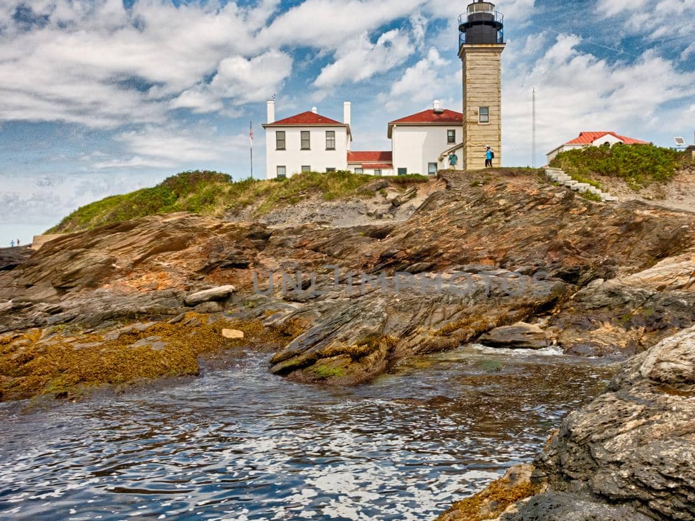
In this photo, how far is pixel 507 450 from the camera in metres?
8.92

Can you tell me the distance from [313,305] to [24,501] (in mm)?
14884

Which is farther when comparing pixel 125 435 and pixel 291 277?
pixel 291 277

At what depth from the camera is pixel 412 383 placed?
1441 centimetres

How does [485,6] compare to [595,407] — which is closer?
[595,407]

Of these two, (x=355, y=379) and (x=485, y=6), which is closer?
(x=355, y=379)

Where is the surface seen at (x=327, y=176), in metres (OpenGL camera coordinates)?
(-1.52, 6.78, -47.13)

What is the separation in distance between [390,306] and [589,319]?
7202 mm

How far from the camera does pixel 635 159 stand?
39.2 meters

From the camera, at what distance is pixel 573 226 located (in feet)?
85.2

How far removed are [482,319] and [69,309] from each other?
51.1 feet

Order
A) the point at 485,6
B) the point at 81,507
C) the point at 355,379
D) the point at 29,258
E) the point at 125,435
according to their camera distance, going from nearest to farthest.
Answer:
the point at 81,507 < the point at 125,435 < the point at 355,379 < the point at 29,258 < the point at 485,6

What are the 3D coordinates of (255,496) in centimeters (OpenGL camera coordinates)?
(-120, -311, -763)

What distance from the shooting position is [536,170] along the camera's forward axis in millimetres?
39539

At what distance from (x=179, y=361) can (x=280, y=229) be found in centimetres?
1813

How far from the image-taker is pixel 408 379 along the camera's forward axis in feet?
49.0

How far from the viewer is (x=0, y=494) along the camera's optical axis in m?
8.21

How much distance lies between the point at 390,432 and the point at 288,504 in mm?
3411

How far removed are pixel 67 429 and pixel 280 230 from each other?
2322 cm

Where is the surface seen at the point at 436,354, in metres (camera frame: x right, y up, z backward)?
(2.81, -2.95, -17.80)

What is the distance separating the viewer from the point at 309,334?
17.7 meters

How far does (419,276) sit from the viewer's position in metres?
22.5

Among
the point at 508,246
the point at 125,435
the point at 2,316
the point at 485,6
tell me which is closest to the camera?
the point at 125,435
